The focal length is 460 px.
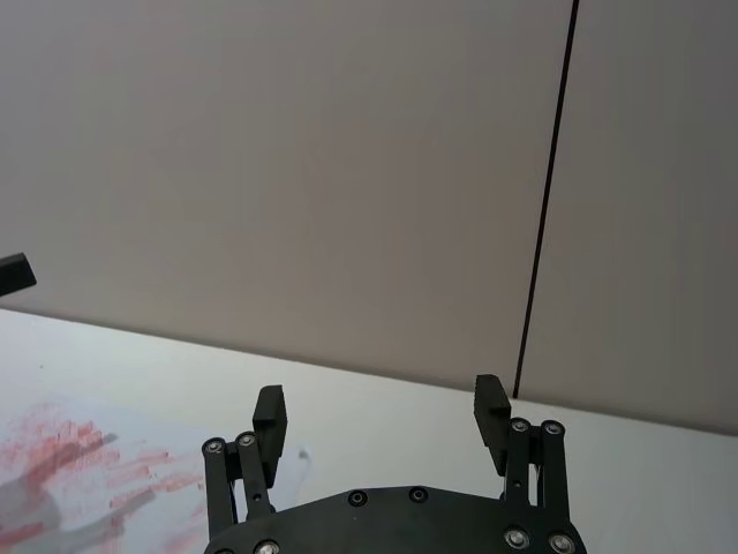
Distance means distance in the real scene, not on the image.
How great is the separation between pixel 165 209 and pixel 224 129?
0.404 ft

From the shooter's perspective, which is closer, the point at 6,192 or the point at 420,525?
the point at 420,525

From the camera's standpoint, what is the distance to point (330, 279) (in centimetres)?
49.6

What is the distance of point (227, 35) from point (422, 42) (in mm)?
191

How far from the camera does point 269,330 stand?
1.759ft

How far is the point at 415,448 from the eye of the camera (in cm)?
40.2

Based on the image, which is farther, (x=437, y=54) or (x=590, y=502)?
(x=437, y=54)

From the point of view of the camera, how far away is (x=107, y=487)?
353mm

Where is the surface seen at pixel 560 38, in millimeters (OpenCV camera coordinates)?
(156, -197, 371)

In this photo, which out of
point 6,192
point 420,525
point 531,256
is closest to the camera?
point 420,525

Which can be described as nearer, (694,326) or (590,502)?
(590,502)

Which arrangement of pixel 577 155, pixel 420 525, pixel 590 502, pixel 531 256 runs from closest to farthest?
pixel 420 525 → pixel 590 502 → pixel 577 155 → pixel 531 256

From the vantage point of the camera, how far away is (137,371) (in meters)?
0.48

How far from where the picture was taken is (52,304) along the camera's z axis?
0.61m

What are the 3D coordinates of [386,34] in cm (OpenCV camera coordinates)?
(1.4, -21.7, 40.3)

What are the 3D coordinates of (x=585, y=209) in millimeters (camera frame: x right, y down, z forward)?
(194, -61, 409)

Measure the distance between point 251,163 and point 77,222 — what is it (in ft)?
0.85

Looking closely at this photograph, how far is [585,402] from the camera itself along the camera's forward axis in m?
0.47

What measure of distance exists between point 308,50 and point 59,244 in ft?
1.35

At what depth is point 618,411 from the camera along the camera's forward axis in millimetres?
464

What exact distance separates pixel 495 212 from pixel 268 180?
235 millimetres

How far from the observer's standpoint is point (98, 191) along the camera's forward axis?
1.755 feet

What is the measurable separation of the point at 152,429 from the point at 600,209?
1.476ft
